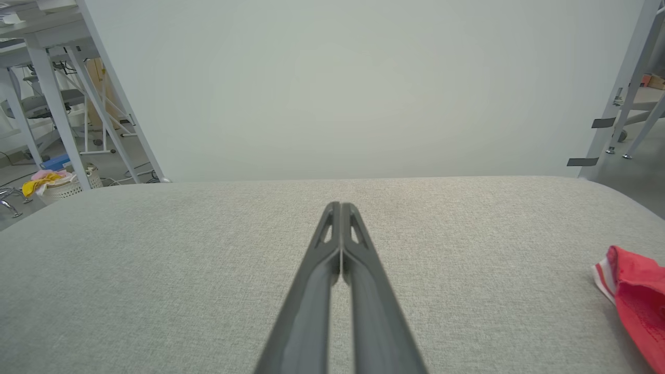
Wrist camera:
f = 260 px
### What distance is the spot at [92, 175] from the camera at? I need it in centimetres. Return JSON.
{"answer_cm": 121.4}

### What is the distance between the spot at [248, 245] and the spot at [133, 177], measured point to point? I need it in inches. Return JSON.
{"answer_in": 65.6}

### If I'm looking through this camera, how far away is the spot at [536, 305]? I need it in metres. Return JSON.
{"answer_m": 0.206}

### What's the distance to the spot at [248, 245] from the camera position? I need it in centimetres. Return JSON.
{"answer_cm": 30.1}

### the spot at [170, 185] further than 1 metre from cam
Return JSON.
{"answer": false}

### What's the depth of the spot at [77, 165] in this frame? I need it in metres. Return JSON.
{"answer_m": 1.065}

